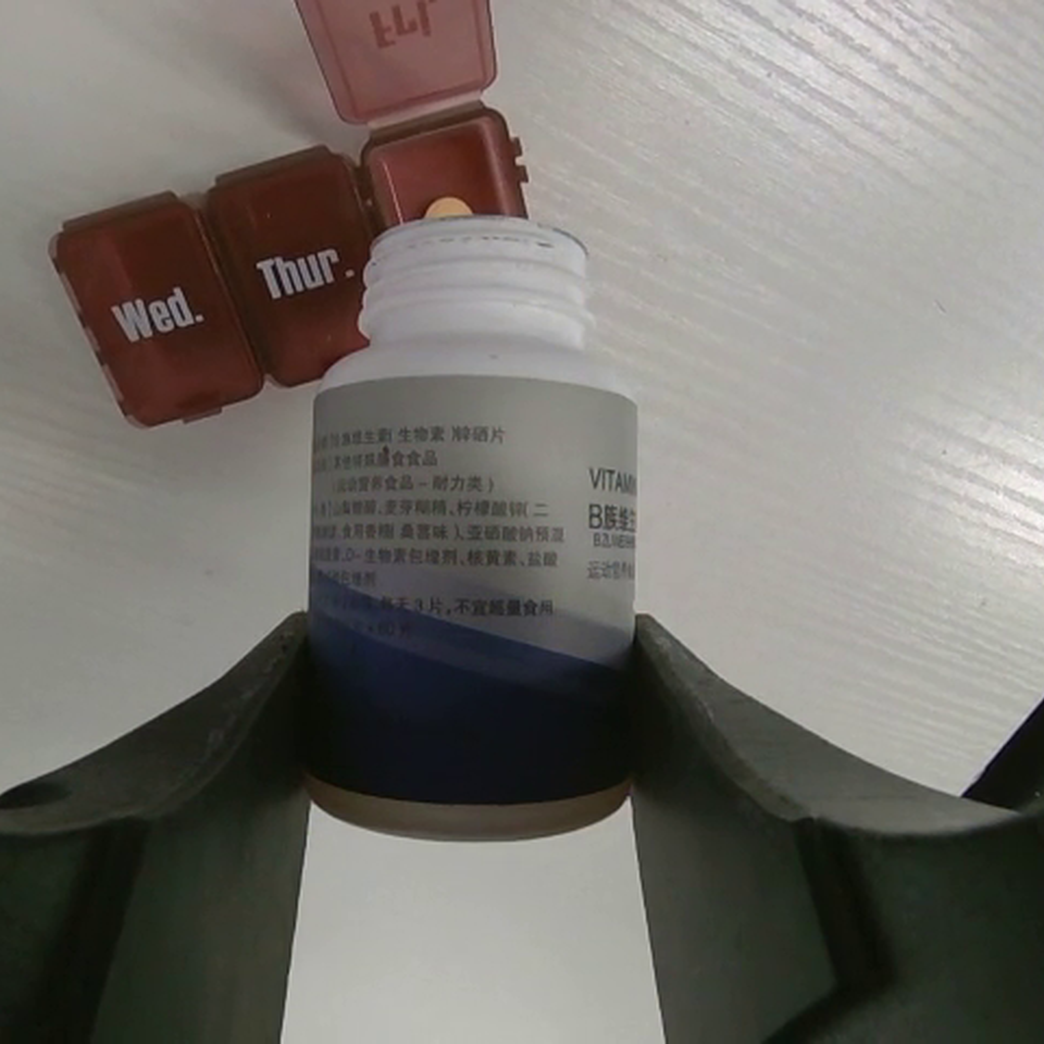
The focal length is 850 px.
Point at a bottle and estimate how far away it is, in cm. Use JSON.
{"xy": [473, 440], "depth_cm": 11.1}
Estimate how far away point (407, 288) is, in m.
0.12
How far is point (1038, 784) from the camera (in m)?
0.26
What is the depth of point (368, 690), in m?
0.11
